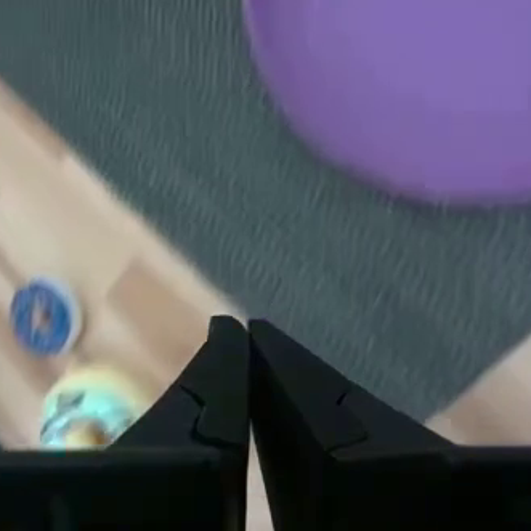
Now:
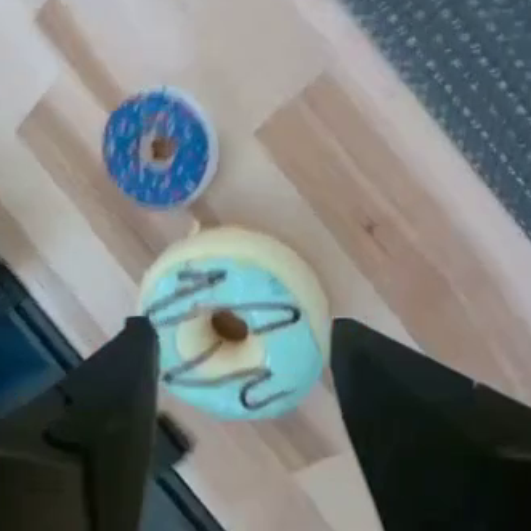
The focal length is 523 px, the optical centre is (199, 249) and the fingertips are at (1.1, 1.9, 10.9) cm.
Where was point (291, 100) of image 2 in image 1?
[119, 277]
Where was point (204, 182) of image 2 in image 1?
[72, 335]
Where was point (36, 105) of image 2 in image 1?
out of view
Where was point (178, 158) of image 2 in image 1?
[52, 322]
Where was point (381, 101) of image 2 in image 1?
[165, 273]
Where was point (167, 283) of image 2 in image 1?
[53, 407]
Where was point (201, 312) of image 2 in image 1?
[77, 422]
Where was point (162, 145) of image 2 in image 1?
[45, 314]
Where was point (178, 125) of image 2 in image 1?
[50, 303]
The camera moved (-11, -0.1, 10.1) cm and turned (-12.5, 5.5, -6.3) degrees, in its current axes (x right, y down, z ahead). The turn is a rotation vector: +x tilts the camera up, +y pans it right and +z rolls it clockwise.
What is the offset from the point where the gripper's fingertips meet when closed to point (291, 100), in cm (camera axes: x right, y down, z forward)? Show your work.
In image 1: (119, 277)
Lens distortion: small
Without the rotation = (119, 277) rotated by (12.5, -5.5, 6.3) degrees = (69, 149)
Parallax in x = 69 − 291 = -222 px
Pixels from centre = 69 − 199 = -130 px
Depth = (focal length × move right − pixels from centre × move ahead) ÷ parallax = (523 × (-11) − (-130) × 10.1) ÷ (-222) = (-5753 − (-1313)) ÷ (-222) = -4440 ÷ (-222) = 20.0 cm
Right of the camera = (x − centre x) × depth ÷ focal length = (291 − 199) × 20.0 ÷ 523 = 3.5 cm
Down from the camera = (y − centre y) × depth ÷ focal length = (100 − 249) × 20.0 ÷ 523 = -5.7 cm
From the fingertips = (right, down, depth) − fingertips = (3.5, -5.7, 20.0) − (1.1, 1.9, 10.9) = (2.4, -7.6, 9.1) cm
Is that point where the fingertips would close? no
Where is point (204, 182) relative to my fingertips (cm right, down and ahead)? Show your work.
In image 1: (72, 335)
Lens distortion: small
Without the rotation = (72, 335) rotated by (12.5, -5.5, 6.3) degrees = (16, 204)
Parallax in x = 16 − 204 = -188 px
Pixels from centre = 16 − 199 = -183 px
Depth = (focal length × move right − pixels from centre × move ahead) ÷ parallax = (523 × (-11) − (-183) × 10.1) ÷ (-188) = (-5753 − (-1848.3)) ÷ (-188) = -3904.7 ÷ (-188) = 20.8 cm
Right of the camera = (x − centre x) × depth ÷ focal length = (204 − 199) × 20.8 ÷ 523 = 0.2 cm
Down from the camera = (y − centre y) × depth ÷ focal length = (182 − 249) × 20.8 ÷ 523 = -2.7 cm
From the fingertips = (right, down, depth) − fingertips = (0.2, -2.7, 20.8) − (1.1, 1.9, 10.9) = (-0.9, -4.6, 9.9) cm
Is that point where the fingertips would close? no
